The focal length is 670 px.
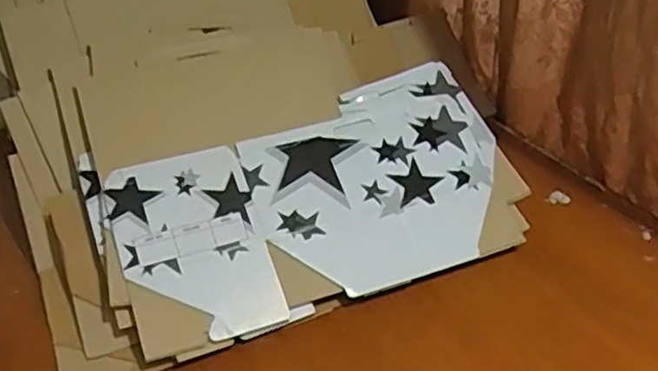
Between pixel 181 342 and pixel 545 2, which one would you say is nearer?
pixel 181 342

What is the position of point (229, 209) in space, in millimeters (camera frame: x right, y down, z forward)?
(-104, 25, 701)

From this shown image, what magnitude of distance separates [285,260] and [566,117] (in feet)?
1.484

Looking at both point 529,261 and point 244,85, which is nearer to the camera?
point 529,261

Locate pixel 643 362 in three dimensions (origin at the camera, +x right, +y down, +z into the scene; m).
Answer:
(0.293, 0.165, 0.627)

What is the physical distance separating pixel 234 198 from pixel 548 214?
376 millimetres

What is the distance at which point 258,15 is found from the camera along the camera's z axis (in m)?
0.842

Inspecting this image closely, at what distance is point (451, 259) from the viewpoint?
713 mm

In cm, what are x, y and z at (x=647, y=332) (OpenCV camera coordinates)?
(30.8, 14.2, 65.2)

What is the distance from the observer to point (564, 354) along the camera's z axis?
62.9 centimetres

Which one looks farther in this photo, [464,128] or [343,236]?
[464,128]

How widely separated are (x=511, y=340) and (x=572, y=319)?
0.068 metres

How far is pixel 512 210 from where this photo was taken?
2.517 ft

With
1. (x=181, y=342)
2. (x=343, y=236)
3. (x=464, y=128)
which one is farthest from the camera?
(x=464, y=128)

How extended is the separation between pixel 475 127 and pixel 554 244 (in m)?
0.164

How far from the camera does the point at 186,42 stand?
80.0cm

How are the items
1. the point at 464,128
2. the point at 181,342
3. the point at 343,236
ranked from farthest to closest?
1. the point at 464,128
2. the point at 343,236
3. the point at 181,342

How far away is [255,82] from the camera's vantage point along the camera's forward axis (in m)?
0.857

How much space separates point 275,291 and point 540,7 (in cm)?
47.6

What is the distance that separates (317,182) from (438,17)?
42.8 centimetres

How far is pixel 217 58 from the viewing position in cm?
80.5

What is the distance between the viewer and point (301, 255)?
0.697m

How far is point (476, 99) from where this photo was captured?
1008mm
